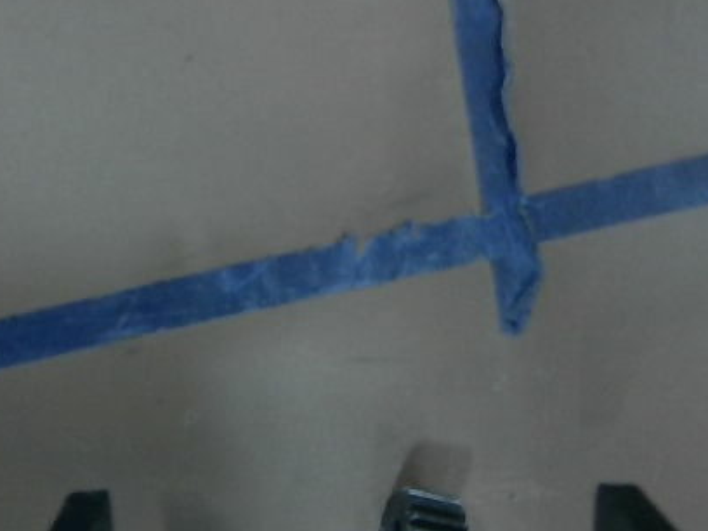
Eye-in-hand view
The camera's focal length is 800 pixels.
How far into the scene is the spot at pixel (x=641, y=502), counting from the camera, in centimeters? About 14.4 cm.
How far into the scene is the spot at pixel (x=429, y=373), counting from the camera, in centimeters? About 16.7 cm.
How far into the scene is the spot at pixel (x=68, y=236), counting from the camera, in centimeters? About 14.8 cm.
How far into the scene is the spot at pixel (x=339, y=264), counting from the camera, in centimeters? About 15.7 cm.
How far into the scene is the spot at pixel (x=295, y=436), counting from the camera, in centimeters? About 16.7 cm.
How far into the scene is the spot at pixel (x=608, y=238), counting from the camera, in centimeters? About 16.4 cm.
